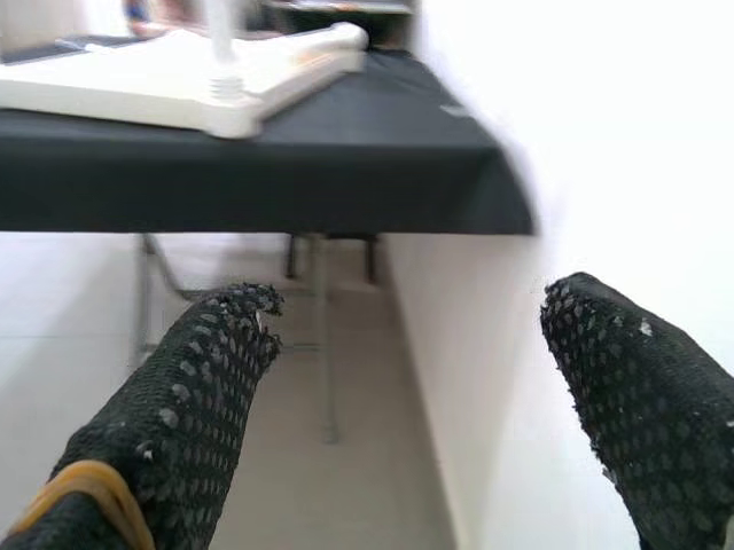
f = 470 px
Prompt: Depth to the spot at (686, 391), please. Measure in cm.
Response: About 6.3 centimeters

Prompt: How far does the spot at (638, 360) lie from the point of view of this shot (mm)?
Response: About 71 millimeters

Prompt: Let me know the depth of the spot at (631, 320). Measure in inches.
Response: About 3.0 inches

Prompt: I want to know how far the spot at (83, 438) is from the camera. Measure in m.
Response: About 0.058 meters

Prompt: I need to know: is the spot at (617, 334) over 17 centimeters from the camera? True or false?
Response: False

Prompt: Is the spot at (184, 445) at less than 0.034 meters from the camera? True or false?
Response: False

